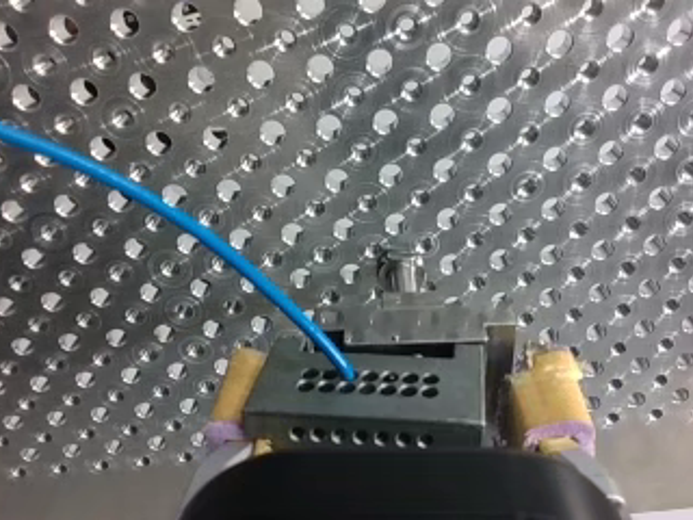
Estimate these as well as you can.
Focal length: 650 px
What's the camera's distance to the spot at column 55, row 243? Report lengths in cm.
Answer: 25.8 cm.
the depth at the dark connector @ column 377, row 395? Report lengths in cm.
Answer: 11.1 cm.
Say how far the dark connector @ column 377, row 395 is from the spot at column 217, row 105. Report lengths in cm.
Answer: 14.9 cm.
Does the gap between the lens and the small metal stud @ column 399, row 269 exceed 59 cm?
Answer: No.
